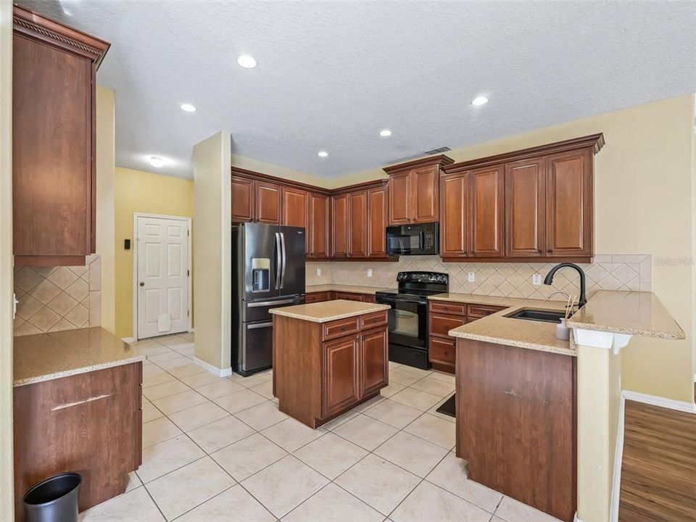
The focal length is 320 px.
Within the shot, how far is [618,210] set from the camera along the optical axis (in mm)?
3180

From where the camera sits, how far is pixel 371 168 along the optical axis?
5379 millimetres

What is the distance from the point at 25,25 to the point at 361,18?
1.77 m

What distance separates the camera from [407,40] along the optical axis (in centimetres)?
214

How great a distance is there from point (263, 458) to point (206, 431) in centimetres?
65

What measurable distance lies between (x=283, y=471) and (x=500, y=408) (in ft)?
4.57

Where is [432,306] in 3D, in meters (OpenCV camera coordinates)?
(1.03, 0.55, 3.91)

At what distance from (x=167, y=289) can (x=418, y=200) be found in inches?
176

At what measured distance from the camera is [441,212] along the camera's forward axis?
4133mm

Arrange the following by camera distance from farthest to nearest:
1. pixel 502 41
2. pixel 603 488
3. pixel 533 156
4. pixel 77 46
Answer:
1. pixel 533 156
2. pixel 502 41
3. pixel 77 46
4. pixel 603 488

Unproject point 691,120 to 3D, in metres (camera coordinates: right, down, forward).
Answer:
(3.03, -1.24, 2.84)

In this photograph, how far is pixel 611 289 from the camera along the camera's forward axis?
10.5 feet

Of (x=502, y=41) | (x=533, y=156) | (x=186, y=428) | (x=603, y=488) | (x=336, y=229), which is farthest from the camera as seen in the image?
(x=336, y=229)

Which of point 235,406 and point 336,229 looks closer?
point 235,406

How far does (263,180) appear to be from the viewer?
4.40m

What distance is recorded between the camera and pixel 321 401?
2498 mm

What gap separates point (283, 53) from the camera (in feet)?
7.48

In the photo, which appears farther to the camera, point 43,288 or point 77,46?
point 43,288

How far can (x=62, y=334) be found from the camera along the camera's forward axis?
2.23 metres

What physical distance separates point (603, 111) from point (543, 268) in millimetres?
1670

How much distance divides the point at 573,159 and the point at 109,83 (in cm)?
426

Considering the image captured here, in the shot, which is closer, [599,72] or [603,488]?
[603,488]

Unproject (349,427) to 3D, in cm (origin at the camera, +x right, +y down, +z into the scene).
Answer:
(1, 134, 259)
